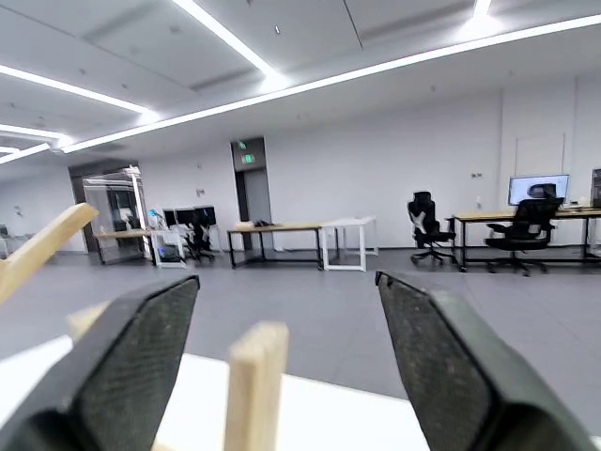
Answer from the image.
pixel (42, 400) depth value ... 4.6cm.
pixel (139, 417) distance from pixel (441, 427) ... 6.8cm.
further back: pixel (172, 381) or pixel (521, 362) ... Pixel (172, 381).
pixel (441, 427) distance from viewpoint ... 6.4cm.
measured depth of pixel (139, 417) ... 6.5cm.
